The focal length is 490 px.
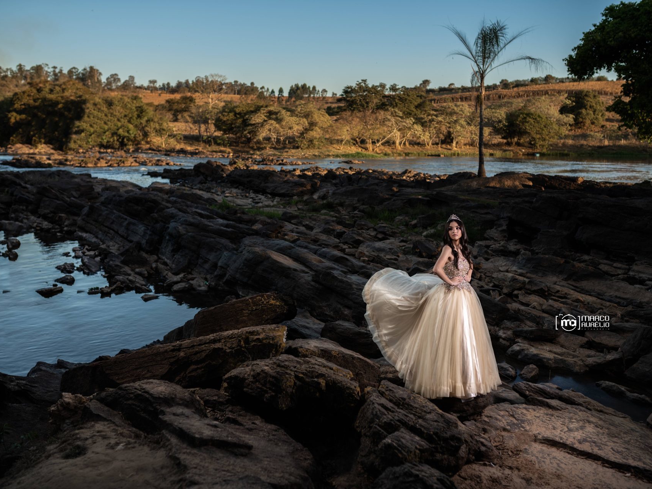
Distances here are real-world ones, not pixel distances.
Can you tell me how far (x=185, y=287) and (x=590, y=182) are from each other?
983 inches

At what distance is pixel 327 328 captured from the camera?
29.3ft

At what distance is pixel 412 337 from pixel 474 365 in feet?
2.91

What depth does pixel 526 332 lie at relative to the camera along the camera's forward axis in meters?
10.3

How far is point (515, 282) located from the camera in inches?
512

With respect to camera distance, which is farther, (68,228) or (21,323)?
(68,228)

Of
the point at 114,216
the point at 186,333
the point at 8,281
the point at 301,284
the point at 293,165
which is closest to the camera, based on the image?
the point at 186,333

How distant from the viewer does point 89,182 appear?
3355cm

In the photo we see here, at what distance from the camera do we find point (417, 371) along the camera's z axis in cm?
652

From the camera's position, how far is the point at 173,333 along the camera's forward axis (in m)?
9.87

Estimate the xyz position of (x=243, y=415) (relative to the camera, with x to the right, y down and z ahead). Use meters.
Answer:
(-0.95, 1.97, 5.68)

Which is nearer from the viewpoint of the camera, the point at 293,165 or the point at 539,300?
the point at 539,300

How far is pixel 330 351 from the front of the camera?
6.82 metres

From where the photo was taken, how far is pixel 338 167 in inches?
2214

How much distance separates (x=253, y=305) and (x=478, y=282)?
727 centimetres

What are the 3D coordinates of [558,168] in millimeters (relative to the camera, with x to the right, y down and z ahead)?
(27096, -8849, 56629)

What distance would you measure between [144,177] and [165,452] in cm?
4609

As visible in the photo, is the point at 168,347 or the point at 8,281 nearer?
the point at 168,347

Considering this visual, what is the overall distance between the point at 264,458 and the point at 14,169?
2197 inches

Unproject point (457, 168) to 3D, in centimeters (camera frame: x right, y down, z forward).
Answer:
(1590, -920, 5909)

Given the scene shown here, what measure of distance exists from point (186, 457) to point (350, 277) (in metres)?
7.50

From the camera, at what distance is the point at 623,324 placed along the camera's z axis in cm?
1047

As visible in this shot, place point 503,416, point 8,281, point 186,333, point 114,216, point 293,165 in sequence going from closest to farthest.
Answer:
point 503,416, point 186,333, point 8,281, point 114,216, point 293,165
